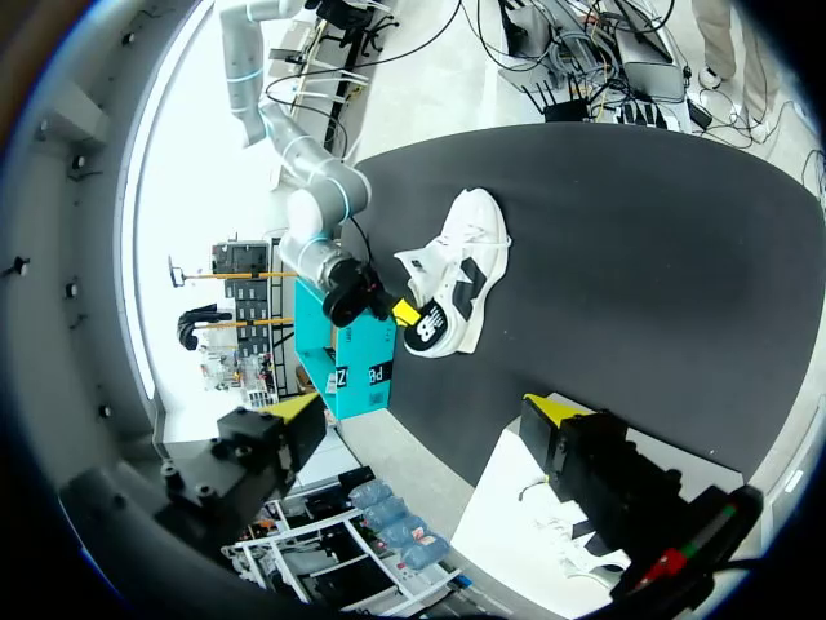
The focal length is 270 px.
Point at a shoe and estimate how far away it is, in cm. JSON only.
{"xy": [458, 265], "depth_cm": 40.5}
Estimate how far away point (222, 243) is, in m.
2.236
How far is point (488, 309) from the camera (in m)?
0.452
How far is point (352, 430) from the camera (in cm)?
285.8
